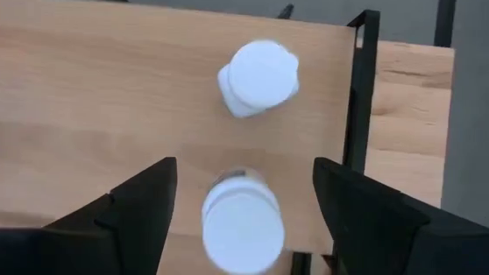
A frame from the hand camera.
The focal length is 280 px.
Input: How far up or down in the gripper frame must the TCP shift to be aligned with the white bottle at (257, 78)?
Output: Up 21 mm
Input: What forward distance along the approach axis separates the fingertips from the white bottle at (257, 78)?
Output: 62 mm
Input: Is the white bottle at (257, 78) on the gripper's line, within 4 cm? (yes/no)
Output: Yes
